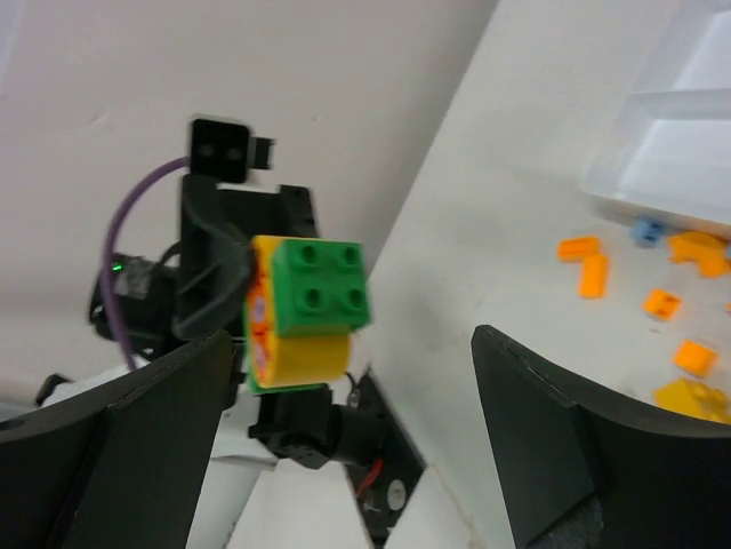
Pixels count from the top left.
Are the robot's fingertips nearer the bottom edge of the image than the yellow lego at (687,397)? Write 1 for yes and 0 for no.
0.
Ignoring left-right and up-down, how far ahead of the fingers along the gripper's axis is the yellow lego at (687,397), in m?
0.018 metres ahead.
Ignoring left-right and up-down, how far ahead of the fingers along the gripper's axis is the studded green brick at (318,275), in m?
0.024 metres ahead.
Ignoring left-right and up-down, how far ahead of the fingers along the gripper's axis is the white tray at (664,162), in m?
0.185 metres ahead.
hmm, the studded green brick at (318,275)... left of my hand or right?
Left, judging by the image.
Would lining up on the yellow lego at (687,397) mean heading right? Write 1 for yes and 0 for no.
1
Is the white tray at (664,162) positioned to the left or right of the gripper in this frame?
Pretty sure it's right.
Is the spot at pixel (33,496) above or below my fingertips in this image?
The spot at pixel (33,496) appears below the fingertips in the image.
